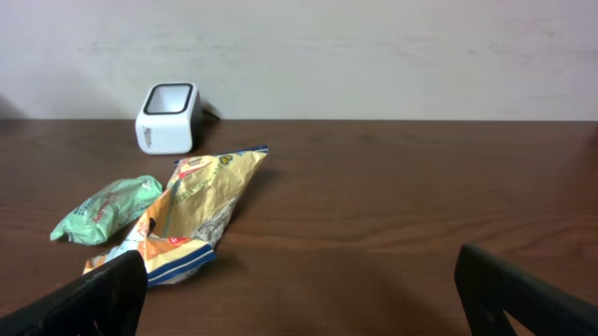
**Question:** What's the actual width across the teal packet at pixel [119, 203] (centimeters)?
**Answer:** Probably around 4.9 cm.

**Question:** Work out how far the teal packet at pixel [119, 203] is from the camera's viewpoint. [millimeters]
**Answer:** That's 341 mm.

